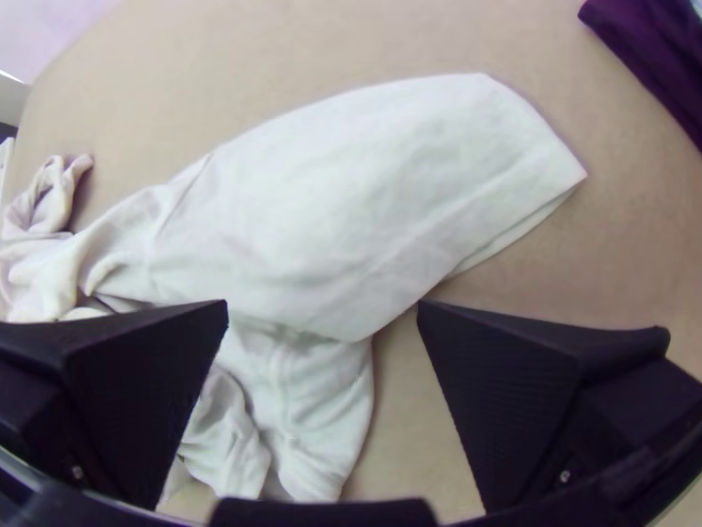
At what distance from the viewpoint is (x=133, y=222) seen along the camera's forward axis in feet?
0.470

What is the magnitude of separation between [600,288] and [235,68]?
0.761 ft

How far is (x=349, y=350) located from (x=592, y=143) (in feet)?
0.461

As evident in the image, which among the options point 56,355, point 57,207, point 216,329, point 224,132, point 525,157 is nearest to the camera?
point 56,355

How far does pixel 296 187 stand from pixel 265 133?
0.037 m

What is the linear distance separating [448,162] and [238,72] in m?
0.142

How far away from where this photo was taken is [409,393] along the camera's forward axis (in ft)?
0.460

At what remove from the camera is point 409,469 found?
139 mm

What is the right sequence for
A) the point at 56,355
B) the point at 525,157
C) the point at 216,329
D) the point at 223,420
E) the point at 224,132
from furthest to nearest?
1. the point at 224,132
2. the point at 223,420
3. the point at 525,157
4. the point at 216,329
5. the point at 56,355

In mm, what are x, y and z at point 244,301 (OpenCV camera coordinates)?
(-42, 16, 129)

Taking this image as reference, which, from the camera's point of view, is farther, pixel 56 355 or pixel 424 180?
pixel 424 180

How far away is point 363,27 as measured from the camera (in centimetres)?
14.9

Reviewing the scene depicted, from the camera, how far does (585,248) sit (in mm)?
117

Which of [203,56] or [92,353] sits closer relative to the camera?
[92,353]

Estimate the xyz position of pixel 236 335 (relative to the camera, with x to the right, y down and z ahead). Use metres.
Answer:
(-0.049, 0.032, 0.138)

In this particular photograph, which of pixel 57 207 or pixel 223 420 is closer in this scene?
pixel 223 420

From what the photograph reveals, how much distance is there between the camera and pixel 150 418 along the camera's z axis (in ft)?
0.207

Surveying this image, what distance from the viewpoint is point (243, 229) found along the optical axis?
5.14 inches

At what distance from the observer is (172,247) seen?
13.7 centimetres

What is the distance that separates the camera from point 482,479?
73 millimetres

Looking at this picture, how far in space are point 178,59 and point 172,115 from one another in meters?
0.053

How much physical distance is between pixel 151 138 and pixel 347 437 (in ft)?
0.753

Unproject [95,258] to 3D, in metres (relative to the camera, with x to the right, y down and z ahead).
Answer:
(-0.139, 0.001, 0.145)
